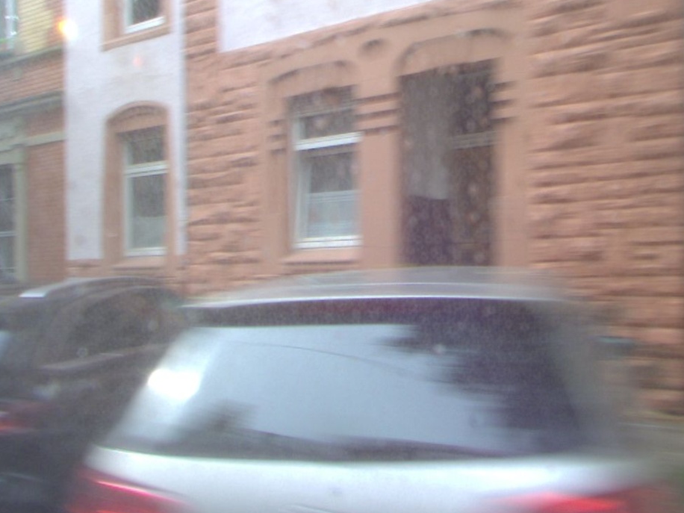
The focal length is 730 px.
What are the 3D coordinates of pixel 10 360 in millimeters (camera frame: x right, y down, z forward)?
(-1450, 443, 3389)

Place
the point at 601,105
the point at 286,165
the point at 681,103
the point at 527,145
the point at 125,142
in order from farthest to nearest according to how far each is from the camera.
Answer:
the point at 125,142
the point at 286,165
the point at 527,145
the point at 601,105
the point at 681,103

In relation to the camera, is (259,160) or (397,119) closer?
(397,119)

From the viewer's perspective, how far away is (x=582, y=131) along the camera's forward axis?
7149 mm

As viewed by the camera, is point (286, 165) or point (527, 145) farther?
point (286, 165)

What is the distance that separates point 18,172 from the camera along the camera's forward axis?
44.9ft

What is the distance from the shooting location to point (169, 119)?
11.3 metres

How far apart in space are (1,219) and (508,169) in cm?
1038

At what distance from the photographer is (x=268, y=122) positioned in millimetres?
9821

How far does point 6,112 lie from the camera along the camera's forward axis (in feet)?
45.5

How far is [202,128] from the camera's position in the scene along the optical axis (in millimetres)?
10616

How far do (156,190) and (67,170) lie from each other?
62.8 inches

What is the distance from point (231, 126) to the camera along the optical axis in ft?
33.6

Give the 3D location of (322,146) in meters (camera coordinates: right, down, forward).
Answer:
(-0.23, -1.36, 9.59)

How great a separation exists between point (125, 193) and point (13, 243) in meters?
3.28

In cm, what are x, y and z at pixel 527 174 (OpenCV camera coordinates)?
(195, -83, 755)

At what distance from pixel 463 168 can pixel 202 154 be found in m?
3.69

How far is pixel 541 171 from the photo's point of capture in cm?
746

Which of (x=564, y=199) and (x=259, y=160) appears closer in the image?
(x=564, y=199)

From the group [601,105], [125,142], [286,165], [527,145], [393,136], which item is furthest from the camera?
[125,142]

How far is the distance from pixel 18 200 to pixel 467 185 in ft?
27.2

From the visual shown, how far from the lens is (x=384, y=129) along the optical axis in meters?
8.74

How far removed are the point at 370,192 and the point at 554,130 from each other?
7.79ft
